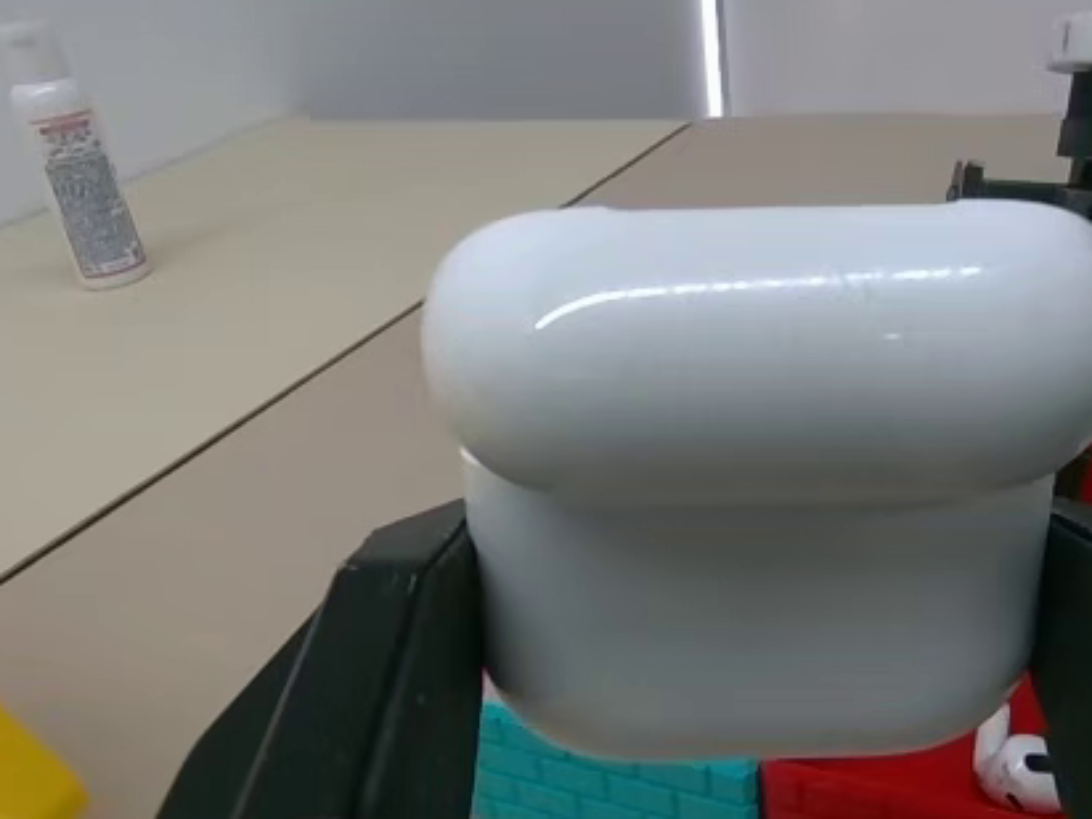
**Question:** Planning a pinch grasp: is the closed white case narrower than the 3 cm finger gap? Answer yes or no.
**Answer:** No.

